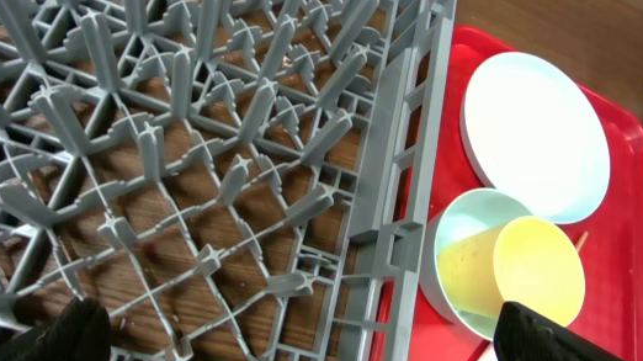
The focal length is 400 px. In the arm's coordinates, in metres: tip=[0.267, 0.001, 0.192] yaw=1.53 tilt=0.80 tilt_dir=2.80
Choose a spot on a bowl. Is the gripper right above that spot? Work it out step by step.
Bowl: at (532, 136)
Spot straight below the gripper: (216, 311)
Offset right in the image: about 0.314 m
Offset up in the image: about 0.176 m
Image right, in the arm's axes = (cos(yaw), sin(yaw)) = (cos(1.53), sin(1.53)) = (0.041, 0.999)
Image up, in the arm's axes = (-sin(yaw), cos(yaw)) = (-0.999, 0.041)
Move = offset right * image right + offset up * image up = 0.314 * (0.041, 0.999) + 0.176 * (-0.999, 0.041) = (-0.163, 0.321) m
Goal = tip + move = (0.267, 0.001) + (-0.163, 0.321) = (0.104, 0.322) m
Distance to move = sqrt((-0.163)^2 + 0.321^2) = 0.360 m
Lined up (within 0.02 m)? 0.360 >= 0.02, so no
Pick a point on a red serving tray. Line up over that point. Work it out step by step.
Red serving tray: at (617, 322)
Spot straight below the gripper: (216, 311)
Offset right in the image: about 0.391 m
Offset up in the image: about -0.010 m
Image right, in the arm's axes = (cos(yaw), sin(yaw)) = (cos(1.53), sin(1.53)) = (0.041, 0.999)
Image up, in the arm's axes = (-sin(yaw), cos(yaw)) = (-0.999, 0.041)
Move = offset right * image right + offset up * image up = 0.391 * (0.041, 0.999) + (-0.010) * (-0.999, 0.041) = (0.026, 0.390) m
Goal = tip + move = (0.267, 0.001) + (0.026, 0.390) = (0.293, 0.391) m
Distance to move = sqrt(0.026^2 + 0.390^2) = 0.391 m
Lined up already (within 0.02 m)? 0.391 >= 0.02, so no
